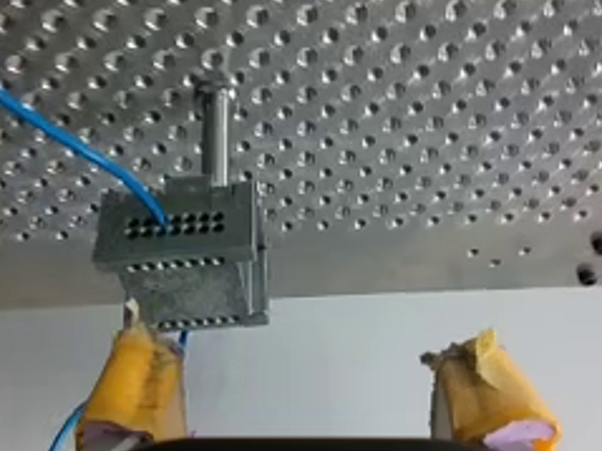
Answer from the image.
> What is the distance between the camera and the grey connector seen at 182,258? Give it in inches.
~8.3 in
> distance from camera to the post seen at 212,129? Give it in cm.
~32.3 cm
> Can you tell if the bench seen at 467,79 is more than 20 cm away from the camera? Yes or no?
yes
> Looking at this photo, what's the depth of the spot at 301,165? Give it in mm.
~376 mm
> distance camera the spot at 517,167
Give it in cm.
~38.5 cm
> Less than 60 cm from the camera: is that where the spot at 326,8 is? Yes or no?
yes
